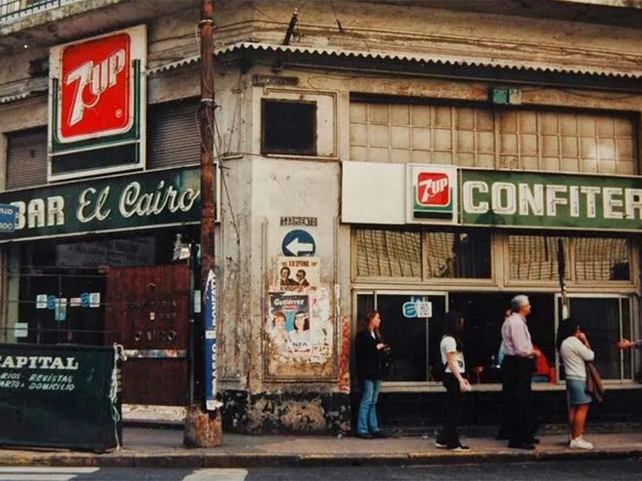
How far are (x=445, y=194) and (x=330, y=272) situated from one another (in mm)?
2204

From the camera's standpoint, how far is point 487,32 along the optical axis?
527 inches

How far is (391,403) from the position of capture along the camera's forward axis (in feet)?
40.9

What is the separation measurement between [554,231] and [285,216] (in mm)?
4511

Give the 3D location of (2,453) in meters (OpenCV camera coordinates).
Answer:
(-3.81, 2.56, 9.75)

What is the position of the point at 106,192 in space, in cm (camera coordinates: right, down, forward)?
(-353, -80, 1342)

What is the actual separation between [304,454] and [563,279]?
576 cm

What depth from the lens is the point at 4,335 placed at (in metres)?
14.9

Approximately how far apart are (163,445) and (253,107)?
5122 mm

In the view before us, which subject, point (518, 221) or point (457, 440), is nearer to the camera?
point (457, 440)

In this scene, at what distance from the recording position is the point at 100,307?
1374 centimetres

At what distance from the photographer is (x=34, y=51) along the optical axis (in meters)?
14.8

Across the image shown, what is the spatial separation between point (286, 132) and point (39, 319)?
5849mm

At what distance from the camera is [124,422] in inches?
505

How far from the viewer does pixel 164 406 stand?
1280 centimetres

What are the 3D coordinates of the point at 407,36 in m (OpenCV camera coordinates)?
(1.37, -3.23, 13.04)

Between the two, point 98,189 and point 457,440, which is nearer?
point 457,440

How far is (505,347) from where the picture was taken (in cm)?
1136

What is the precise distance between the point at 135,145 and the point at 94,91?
1.36 meters

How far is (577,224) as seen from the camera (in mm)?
13362
